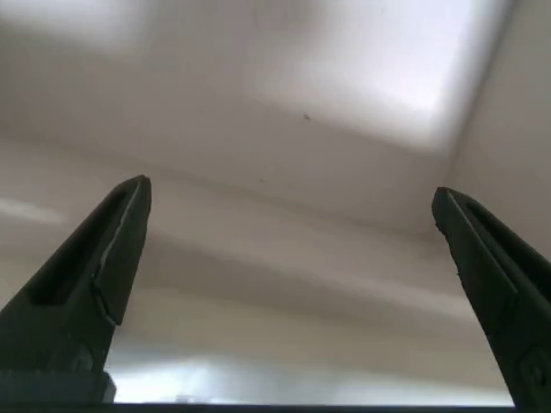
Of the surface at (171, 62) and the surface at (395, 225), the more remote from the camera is the surface at (395, 225).
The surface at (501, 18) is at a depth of 8.7 in.
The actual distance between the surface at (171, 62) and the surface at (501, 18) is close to 7.7 in.
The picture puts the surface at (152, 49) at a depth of 8.6 in.
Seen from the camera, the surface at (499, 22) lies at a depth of 8.7 in.
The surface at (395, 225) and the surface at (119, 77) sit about 8.1 in from each other.
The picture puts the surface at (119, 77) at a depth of 8.8 in.
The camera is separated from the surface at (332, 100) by 9.2 in.
